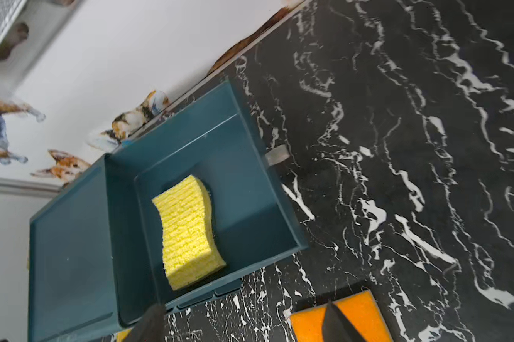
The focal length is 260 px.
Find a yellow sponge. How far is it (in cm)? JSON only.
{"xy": [191, 259], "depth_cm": 29.0}
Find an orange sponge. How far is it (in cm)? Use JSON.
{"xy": [359, 307], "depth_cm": 32.4}
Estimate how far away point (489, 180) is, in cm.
29.3
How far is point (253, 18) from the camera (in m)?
0.505
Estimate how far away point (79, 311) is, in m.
0.298
